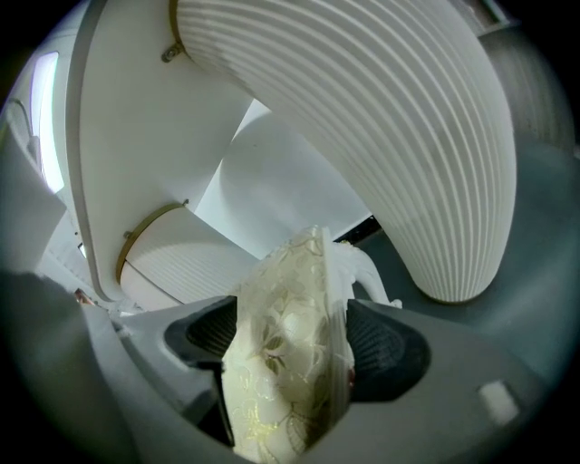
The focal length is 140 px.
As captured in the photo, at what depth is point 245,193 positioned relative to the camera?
0.58 m

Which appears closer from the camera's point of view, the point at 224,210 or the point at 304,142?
the point at 304,142

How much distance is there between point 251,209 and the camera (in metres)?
0.62

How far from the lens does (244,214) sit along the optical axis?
2.108 feet

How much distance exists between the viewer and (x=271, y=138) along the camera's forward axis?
43.2cm

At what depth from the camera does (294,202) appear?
0.57 m

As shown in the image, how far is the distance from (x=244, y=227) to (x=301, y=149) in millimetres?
458

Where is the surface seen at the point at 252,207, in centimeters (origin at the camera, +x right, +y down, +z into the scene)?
(-17.7, -10.2, 61.9)

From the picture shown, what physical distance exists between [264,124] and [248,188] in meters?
0.26

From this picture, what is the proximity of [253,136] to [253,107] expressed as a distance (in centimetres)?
10.6

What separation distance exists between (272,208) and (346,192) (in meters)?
0.32

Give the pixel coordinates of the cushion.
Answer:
(285, 354)

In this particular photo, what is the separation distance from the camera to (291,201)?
22.33 inches

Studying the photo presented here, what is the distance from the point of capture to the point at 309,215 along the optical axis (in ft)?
1.93

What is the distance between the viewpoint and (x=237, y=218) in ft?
2.17

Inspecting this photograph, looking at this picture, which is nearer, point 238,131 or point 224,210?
point 238,131

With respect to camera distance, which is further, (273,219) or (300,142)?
(273,219)

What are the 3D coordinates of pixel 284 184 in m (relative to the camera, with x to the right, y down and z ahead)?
(-0.025, -0.181, 0.530)
